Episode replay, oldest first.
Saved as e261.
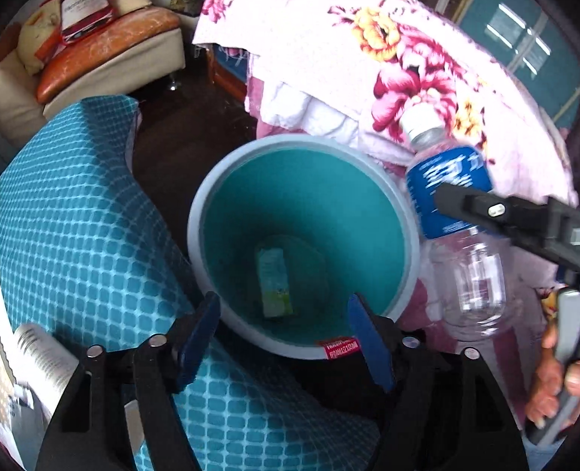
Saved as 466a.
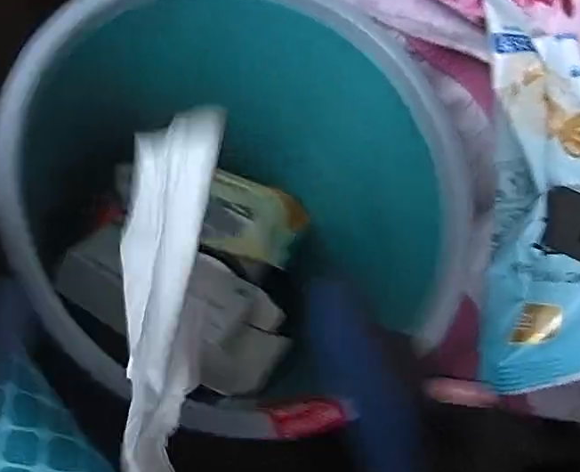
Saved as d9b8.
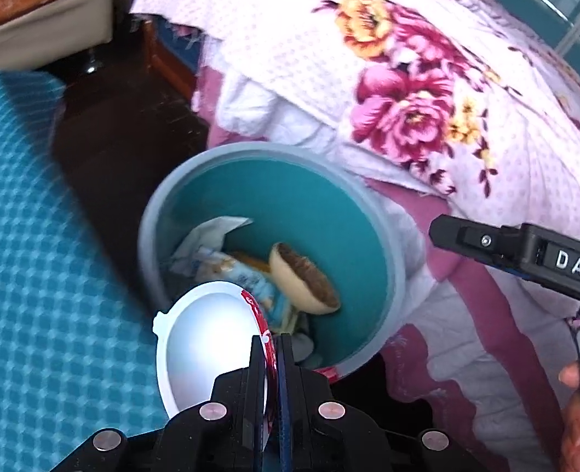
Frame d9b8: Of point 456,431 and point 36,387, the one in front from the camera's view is point 36,387.
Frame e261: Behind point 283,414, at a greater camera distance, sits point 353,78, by 0.131 meters.
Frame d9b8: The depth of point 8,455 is 0.102 meters.
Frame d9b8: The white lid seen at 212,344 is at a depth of 0.142 meters.
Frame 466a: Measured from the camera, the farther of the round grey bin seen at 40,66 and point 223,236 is point 223,236.
